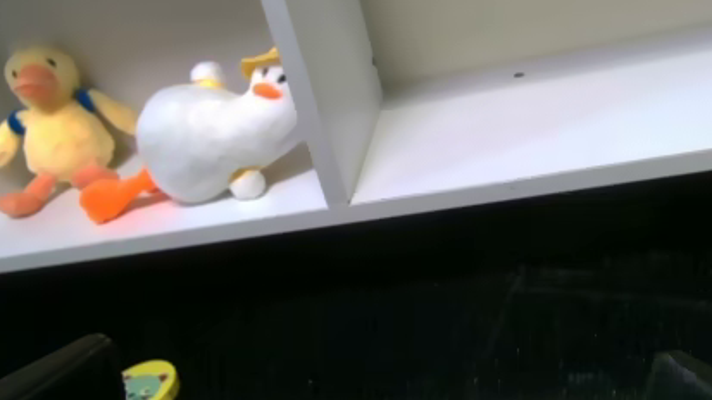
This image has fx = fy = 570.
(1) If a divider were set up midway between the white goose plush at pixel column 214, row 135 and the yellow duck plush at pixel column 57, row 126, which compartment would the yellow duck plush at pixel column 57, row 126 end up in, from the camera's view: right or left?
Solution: Left.
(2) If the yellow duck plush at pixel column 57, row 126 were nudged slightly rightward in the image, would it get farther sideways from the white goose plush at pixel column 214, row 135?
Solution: No.
